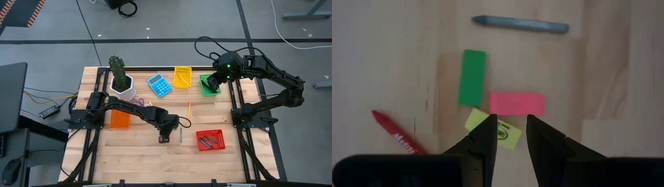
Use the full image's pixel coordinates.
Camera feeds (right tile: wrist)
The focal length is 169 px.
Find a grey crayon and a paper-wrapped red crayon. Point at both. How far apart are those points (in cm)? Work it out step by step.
Grey crayon: at (521, 23), depth: about 15.1 cm
Paper-wrapped red crayon: at (396, 133), depth: about 14.2 cm
Difference across the image: about 14.5 cm
Depth difference = 15.1 - 14.2 = 0.9 cm
Total distance = sqrt(difference across the image^2 + depth difference^2) = sqrt(14.5^2 + 0.9^2) = 14.5 cm
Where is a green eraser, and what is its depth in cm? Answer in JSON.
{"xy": [472, 78], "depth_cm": 14.8}
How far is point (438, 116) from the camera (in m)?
0.150
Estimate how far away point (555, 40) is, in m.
0.159
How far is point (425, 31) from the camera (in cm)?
14.5
